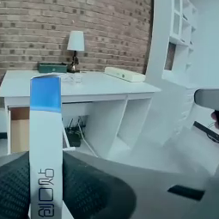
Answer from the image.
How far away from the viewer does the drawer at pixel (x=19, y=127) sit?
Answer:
674mm.
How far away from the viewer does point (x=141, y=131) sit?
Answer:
2126mm.
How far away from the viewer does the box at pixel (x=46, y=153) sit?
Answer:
77mm.
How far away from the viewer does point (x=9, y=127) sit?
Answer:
542mm.
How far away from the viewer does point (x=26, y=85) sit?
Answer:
642mm.
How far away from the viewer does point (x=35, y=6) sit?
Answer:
801mm.
